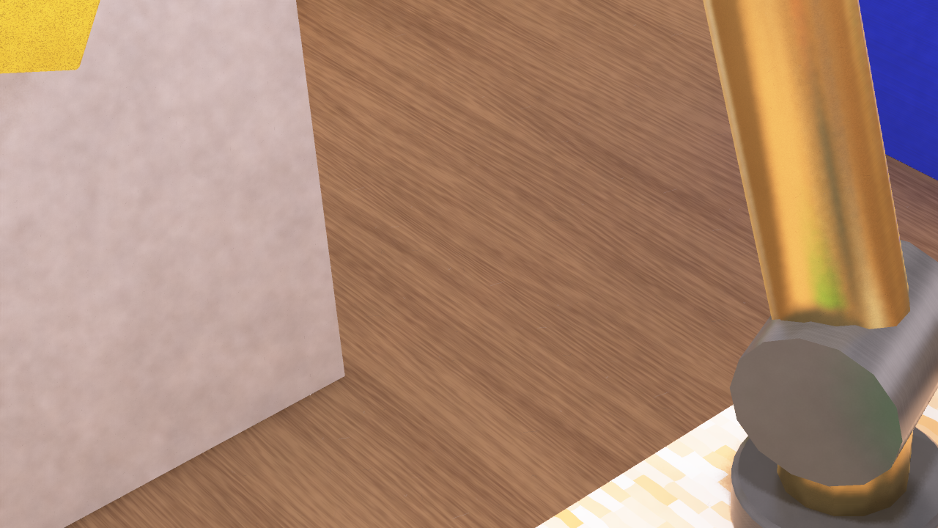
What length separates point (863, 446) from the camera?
41.39 inches

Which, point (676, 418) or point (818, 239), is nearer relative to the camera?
point (818, 239)

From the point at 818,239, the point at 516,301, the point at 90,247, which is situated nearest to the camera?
the point at 818,239

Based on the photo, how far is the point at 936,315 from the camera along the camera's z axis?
107.5cm

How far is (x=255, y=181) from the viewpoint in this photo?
2.445 meters

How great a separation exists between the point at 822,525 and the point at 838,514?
0.012 metres

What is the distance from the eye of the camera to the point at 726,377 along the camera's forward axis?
104.62 inches

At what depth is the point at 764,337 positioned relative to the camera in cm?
105.5

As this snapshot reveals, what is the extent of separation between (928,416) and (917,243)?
1693 mm

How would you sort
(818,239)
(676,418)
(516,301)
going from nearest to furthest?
(818,239) < (676,418) < (516,301)

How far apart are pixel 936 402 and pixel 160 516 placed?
4.790 ft

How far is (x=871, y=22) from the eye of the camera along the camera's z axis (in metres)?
2.973

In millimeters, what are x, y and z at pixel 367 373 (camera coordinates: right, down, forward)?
(-142, 153, 2714)

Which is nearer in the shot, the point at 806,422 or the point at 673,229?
the point at 806,422

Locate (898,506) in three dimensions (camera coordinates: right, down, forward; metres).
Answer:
(0.248, 0.140, 1.118)

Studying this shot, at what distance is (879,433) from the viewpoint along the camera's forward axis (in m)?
1.041

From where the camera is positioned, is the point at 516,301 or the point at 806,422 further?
the point at 516,301

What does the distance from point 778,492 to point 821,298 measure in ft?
0.501

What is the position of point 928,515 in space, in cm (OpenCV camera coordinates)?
(26.3, 14.4, 111.0)

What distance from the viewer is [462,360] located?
8.937 ft

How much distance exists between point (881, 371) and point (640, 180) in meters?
2.047

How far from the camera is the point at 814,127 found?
0.982m

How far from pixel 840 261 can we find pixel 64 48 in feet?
1.847
